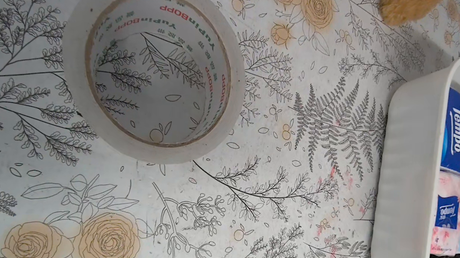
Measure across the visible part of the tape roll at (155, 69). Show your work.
Real size ~ 9.7 cm
Edges: (64, 67), (243, 67)
Apparent size = 243 - 64 = 179 px
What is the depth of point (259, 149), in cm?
22.1
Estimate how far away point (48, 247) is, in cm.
15.5
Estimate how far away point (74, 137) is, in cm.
16.0
